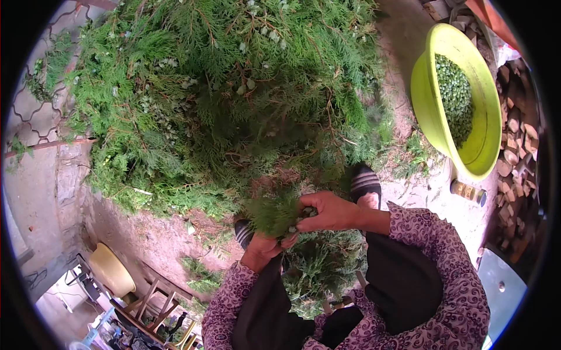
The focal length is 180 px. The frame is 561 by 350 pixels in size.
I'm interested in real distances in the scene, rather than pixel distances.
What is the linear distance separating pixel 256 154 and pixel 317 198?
0.20 m

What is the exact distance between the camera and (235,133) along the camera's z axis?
0.39 metres

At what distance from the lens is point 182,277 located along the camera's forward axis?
0.67 metres

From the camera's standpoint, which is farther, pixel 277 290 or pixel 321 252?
pixel 321 252

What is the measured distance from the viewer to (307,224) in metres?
0.29

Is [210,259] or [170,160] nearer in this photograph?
[170,160]

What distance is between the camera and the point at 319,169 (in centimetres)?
49.0

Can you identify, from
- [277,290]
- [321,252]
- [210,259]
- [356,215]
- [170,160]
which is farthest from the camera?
[210,259]

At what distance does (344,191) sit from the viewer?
49.3 cm

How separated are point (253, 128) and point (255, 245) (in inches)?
9.79

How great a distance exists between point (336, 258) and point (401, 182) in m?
0.33

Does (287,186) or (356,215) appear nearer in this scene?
(356,215)

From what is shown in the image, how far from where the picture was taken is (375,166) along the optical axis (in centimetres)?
47.2

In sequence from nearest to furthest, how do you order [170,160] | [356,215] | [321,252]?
[356,215]
[170,160]
[321,252]

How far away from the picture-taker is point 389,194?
0.49 meters

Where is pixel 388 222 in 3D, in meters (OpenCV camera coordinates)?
(0.190, 0.082, 0.254)

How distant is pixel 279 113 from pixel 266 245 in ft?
0.80

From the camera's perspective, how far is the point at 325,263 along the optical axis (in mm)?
522

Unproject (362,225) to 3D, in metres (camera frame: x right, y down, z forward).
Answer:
(0.141, 0.086, 0.265)

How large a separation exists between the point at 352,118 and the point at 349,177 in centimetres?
16.5

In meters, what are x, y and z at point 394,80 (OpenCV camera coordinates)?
(0.356, -0.285, 0.404)

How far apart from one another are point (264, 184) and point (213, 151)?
7.22 inches

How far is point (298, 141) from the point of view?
44.7cm
